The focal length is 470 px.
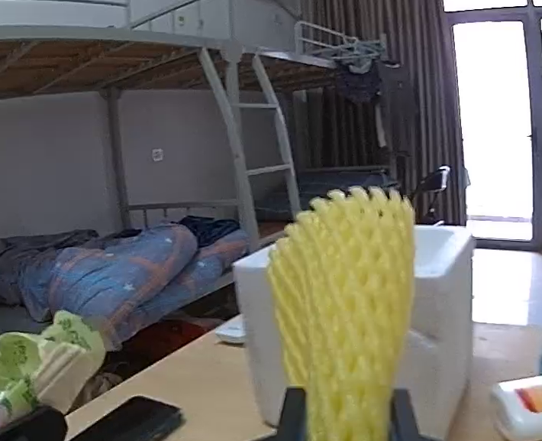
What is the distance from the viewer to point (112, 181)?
272.9 centimetres

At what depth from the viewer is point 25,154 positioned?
2256 mm

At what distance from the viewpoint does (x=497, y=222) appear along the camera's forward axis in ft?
11.906

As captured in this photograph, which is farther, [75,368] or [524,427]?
[524,427]

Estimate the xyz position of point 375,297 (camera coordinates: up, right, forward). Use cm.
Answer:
(-2.1, 2.8, 12.3)

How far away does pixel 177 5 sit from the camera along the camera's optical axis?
7.333ft

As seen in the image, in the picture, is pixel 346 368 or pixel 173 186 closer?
pixel 346 368

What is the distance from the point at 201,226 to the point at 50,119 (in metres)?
1.115

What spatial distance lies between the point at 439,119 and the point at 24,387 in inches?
151.47

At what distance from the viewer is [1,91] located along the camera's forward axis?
199.3 cm

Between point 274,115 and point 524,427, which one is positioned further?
point 274,115

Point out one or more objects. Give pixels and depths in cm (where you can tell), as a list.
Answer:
- foam box [443, 342]: 31.5 cm
- green plastic wrapper [40, 364]: 17.4 cm
- yellow foam net [345, 342]

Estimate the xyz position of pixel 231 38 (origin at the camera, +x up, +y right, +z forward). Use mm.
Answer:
(855, -205, 2090)

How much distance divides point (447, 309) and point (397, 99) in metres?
3.452

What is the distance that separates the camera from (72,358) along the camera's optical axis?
18.3 centimetres

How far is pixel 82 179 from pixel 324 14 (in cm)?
269.5

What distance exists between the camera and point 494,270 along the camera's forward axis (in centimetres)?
304.8

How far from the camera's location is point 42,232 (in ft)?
7.671
